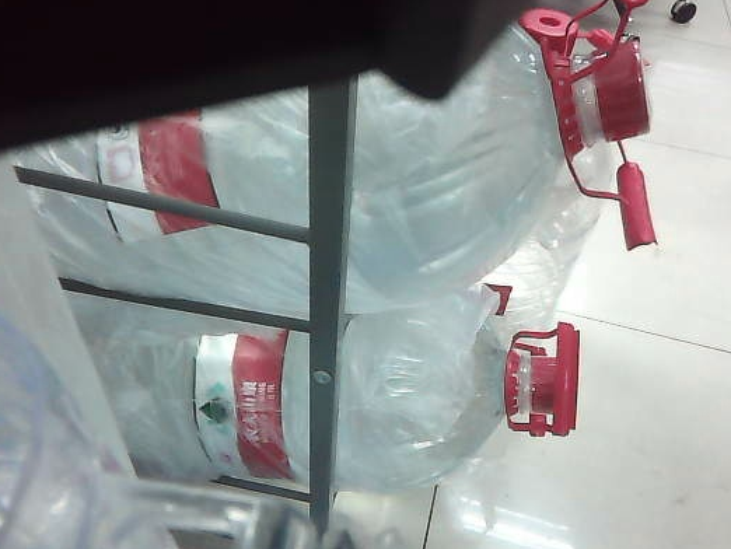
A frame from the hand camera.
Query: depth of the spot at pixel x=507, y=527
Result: 79.8cm
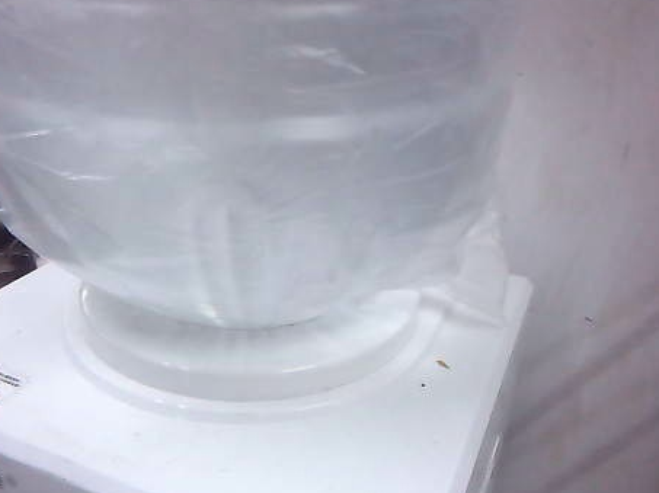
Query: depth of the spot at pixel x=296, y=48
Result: 21.4cm
